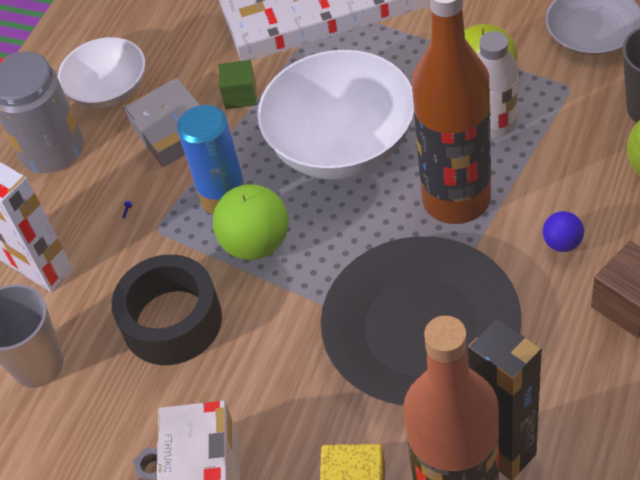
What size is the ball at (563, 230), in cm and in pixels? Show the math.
True span ≈ 4.1 cm
Endpoints: (563, 211), (563, 251)
Span in pixels = 251 − 211 = 40 px
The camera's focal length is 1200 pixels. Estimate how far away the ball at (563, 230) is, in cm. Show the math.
Depth = focal length × true span ÷ span in pixels = 1200 × 4.1 ÷ 40 = 123.0 cm
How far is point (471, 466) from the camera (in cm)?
97.3
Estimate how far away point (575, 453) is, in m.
1.13
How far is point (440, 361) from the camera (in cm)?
88.0
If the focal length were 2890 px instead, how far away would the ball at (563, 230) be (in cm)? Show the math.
Depth = focal length × true span ÷ span in pixels = 2890 × 4.1 ÷ 40 = 296.2 cm
